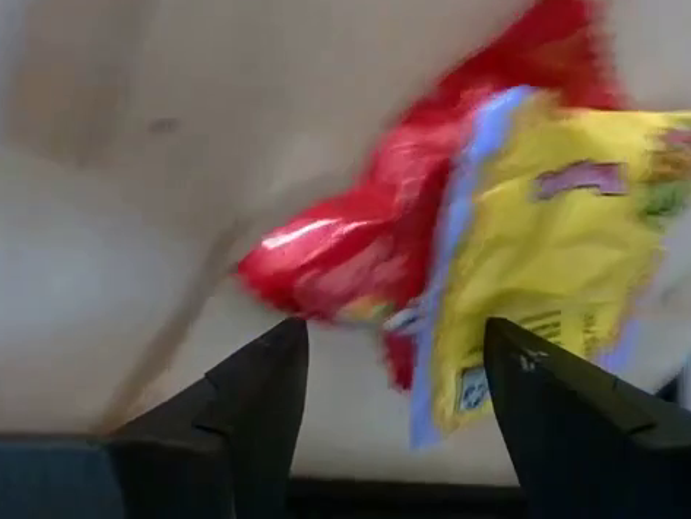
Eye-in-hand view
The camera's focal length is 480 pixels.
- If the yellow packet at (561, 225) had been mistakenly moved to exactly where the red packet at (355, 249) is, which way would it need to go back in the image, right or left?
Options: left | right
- right
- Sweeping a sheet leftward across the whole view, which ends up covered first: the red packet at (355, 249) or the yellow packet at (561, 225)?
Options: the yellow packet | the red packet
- the yellow packet
